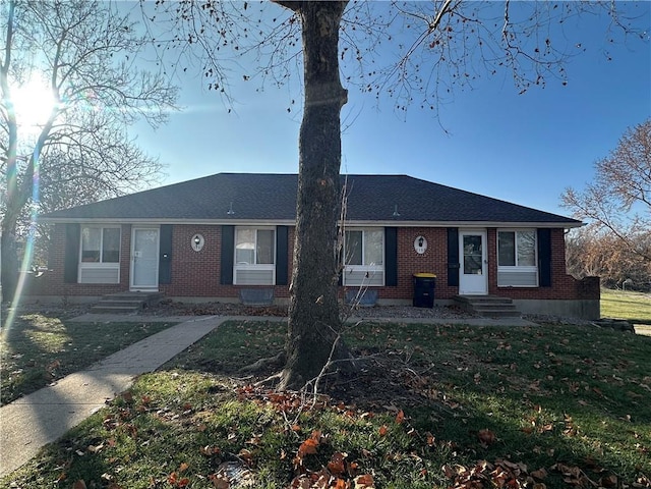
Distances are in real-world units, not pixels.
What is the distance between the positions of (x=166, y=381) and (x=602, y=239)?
25.2 metres

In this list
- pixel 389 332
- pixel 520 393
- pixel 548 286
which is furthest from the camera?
pixel 548 286

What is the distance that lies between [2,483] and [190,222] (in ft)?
32.7

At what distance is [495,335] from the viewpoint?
7.62 meters

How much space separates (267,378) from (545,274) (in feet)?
36.9

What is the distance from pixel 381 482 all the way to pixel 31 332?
341 inches

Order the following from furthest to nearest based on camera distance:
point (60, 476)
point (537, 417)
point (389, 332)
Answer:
point (389, 332), point (537, 417), point (60, 476)

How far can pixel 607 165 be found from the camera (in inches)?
813

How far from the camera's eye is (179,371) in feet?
15.8

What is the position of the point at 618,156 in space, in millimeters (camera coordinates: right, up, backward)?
(17226, 5165, -20312)

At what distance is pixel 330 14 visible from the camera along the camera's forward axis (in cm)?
424

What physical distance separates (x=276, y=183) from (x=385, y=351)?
37.1ft

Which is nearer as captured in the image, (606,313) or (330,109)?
(330,109)

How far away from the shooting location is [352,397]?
3686 mm

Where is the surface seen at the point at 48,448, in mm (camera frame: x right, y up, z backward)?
(-2422, -1782, -3023)

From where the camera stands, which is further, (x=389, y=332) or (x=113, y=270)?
(x=113, y=270)

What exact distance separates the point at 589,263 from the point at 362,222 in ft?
59.3

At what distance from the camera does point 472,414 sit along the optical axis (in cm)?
351

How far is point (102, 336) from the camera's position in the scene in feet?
24.3

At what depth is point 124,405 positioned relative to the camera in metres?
3.80

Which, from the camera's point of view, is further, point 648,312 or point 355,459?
point 648,312

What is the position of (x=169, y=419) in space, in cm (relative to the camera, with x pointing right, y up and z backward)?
(-151, -168, -334)

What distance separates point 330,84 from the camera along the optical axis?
4273 millimetres
